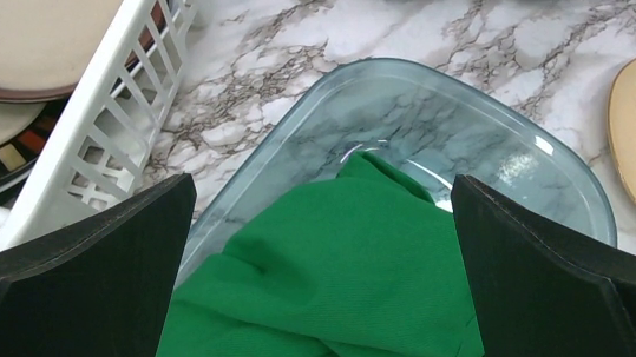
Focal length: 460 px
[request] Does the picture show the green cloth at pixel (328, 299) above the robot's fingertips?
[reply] no
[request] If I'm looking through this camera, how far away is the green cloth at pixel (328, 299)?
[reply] about 26 centimeters
